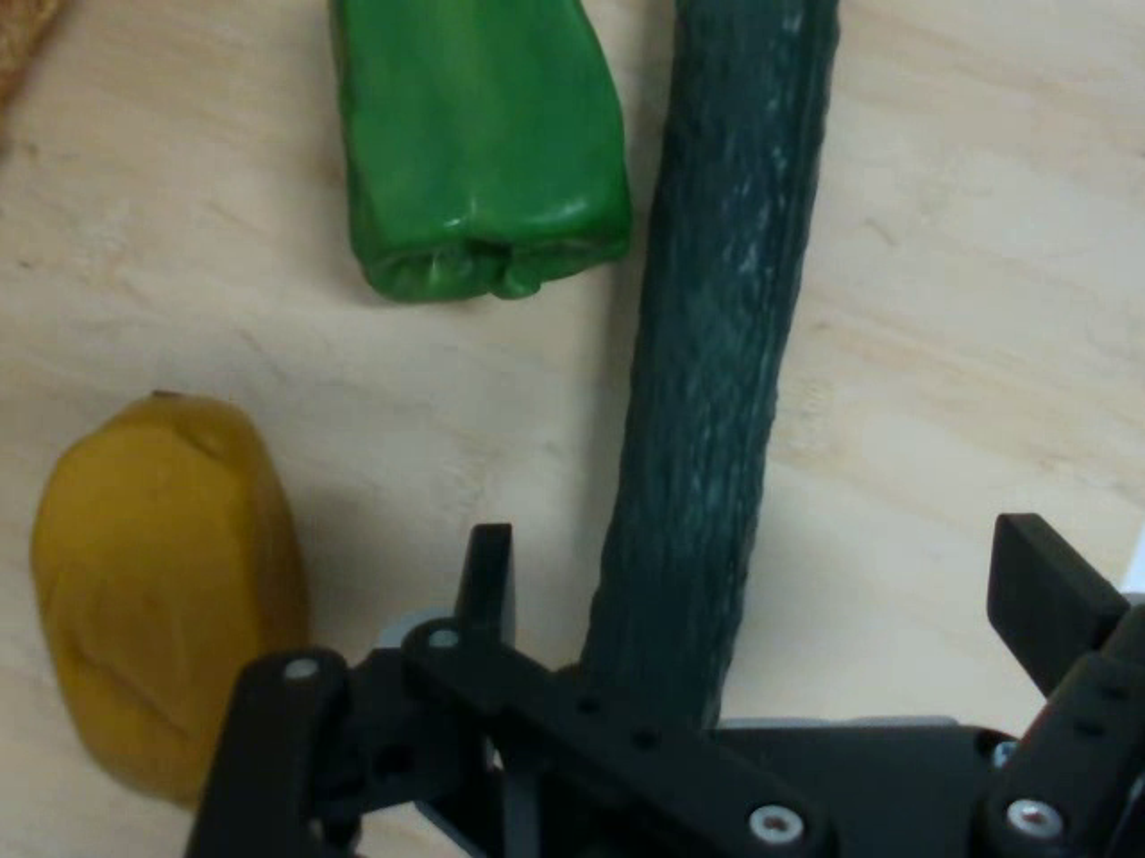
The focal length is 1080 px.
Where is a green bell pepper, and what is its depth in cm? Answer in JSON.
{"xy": [483, 126], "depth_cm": 22.2}
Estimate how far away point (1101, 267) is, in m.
0.284
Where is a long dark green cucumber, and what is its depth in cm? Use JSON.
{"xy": [754, 58], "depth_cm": 25.0}
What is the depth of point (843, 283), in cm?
28.3
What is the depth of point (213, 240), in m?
0.283
